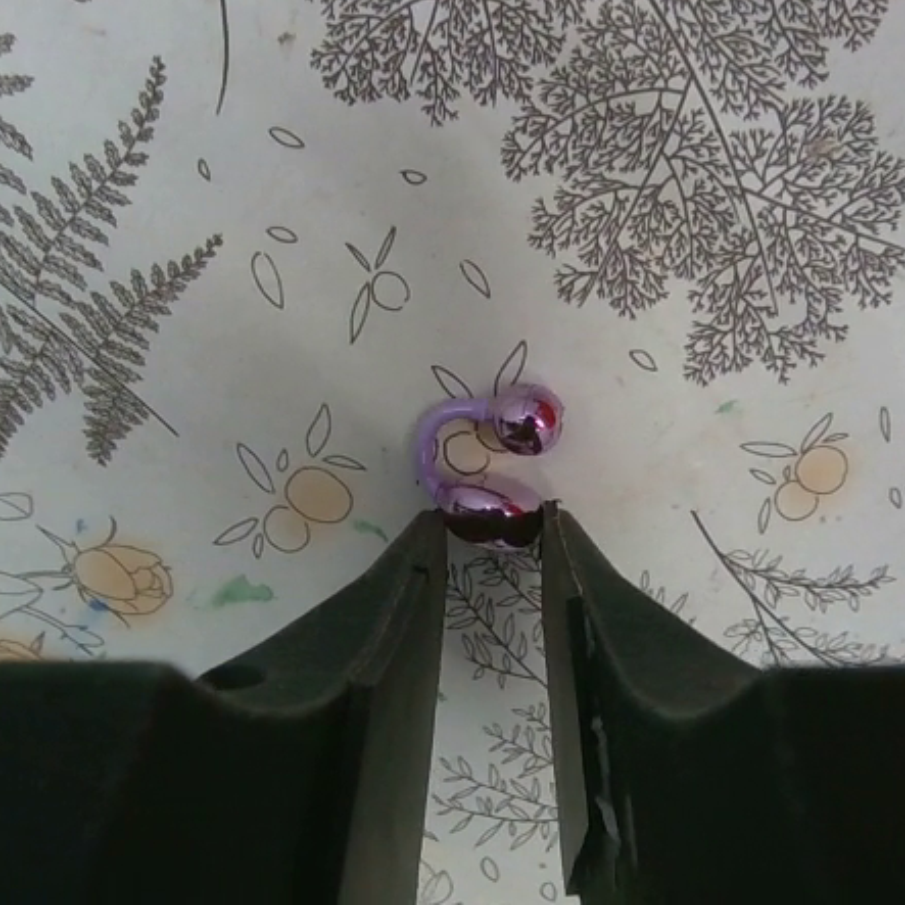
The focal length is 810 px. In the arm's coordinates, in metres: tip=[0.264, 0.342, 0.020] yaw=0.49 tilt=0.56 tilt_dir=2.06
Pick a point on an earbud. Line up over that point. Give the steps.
Earbud: pixel (493, 515)
Going straight down, the gripper lands at: (493, 523)
Gap right in the picture ≈ 0.000 m
Gap up in the picture ≈ 0.001 m
Picture right, in the arm's axes = (cos(yaw), sin(yaw)) = (cos(0.49), sin(0.49)) = (0.882, 0.471)
Picture up, in the arm's axes = (-sin(yaw), cos(yaw)) = (-0.471, 0.882)
Move = gap right · picture right + gap up · picture up = 0.000 · (0.882, 0.471) + 0.001 · (-0.471, 0.882) = (0.000, 0.001) m
New position = tip + move = (0.264, 0.342) + (0.000, 0.001) = (0.264, 0.343) m
Distance to move = √(0.000² + 0.001²) = 0.001 m
Lined up before moving (within 0.02 m)? 0.001 < 0.02, so yes
